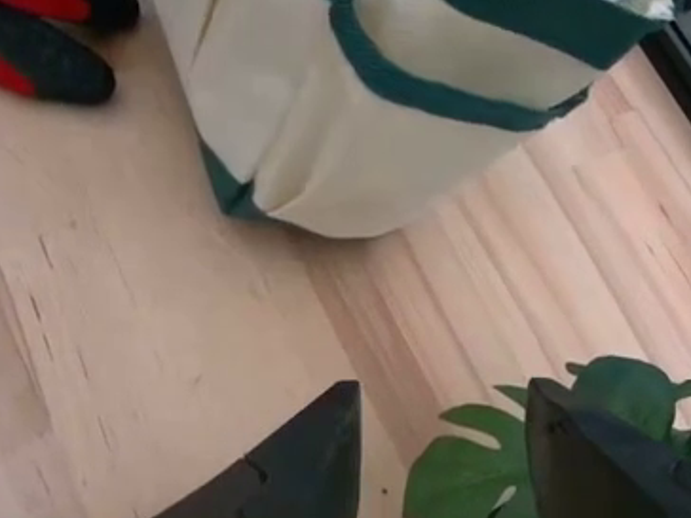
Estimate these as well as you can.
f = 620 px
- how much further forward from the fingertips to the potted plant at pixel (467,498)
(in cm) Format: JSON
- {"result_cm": 2.7}
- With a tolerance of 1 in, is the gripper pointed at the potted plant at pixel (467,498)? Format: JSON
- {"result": false}
